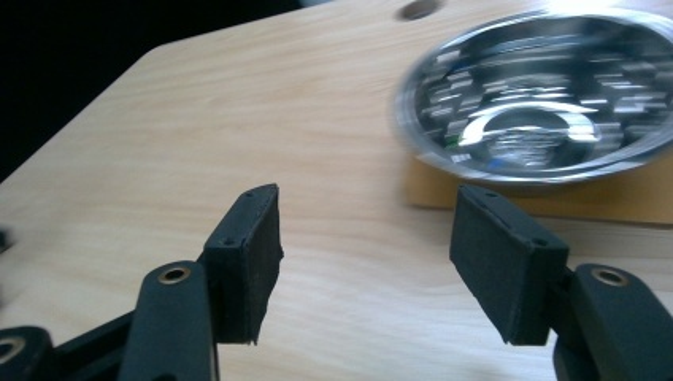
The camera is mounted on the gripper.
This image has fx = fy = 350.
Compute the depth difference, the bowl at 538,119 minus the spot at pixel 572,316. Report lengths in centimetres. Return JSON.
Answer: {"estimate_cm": 14}
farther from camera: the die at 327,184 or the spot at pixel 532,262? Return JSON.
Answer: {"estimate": null}
